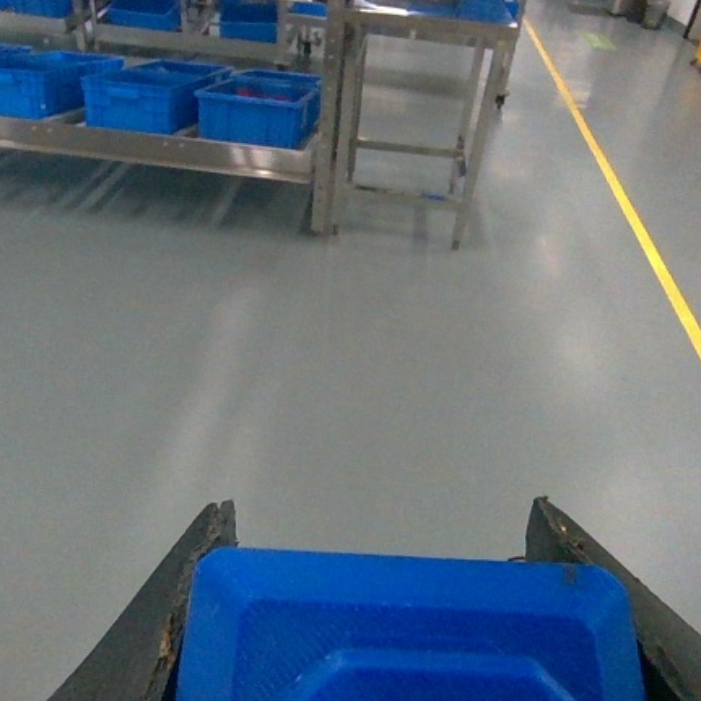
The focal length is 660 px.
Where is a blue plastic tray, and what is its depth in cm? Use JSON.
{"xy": [256, 111], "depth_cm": 213.2}
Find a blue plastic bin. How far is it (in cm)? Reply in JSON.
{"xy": [28, 85], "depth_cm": 224.4}
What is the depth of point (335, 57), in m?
2.042
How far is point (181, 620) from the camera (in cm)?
6.8
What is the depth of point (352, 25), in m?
2.070
